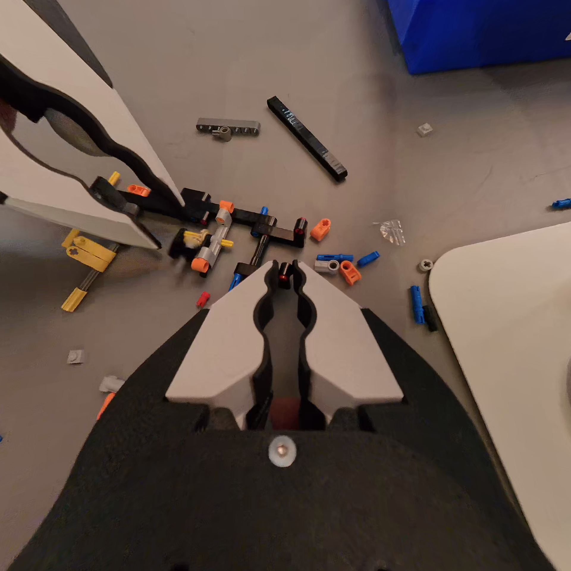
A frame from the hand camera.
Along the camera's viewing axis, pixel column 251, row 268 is 6.3 in out.
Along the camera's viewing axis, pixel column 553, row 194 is 6.7 in out.
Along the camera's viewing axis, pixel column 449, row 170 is 7.1 in out.
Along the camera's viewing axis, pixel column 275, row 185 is 7.4 in out.
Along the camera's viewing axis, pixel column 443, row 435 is 2.2 in out.
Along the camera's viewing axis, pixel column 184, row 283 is 6.6 in out.
